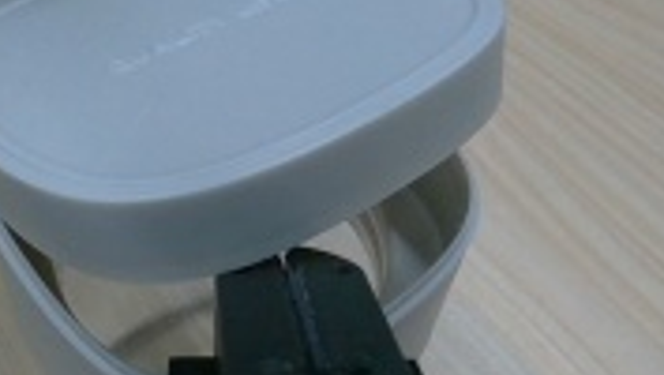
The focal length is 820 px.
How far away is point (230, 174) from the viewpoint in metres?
0.08

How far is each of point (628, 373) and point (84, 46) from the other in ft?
0.62

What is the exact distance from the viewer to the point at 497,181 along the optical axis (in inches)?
10.98

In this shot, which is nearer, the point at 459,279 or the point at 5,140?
the point at 5,140

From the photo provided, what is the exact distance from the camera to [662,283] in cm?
26.1

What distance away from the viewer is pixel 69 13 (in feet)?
0.38

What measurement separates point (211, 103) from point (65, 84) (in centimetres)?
1.9

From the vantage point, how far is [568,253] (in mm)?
264

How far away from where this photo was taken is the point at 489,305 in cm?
24.7

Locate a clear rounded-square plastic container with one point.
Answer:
[84,365]

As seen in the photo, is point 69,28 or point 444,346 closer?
point 69,28

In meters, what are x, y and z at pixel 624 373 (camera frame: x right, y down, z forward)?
(0.081, 0.053, 0.239)

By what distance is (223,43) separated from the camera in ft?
0.34

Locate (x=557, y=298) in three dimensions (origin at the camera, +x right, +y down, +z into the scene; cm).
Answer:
(6.6, 3.3, 25.3)

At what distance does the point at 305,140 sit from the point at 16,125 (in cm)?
3.3

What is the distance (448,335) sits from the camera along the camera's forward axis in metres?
0.24

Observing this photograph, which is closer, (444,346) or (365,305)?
(365,305)

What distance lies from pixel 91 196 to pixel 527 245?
0.20 m
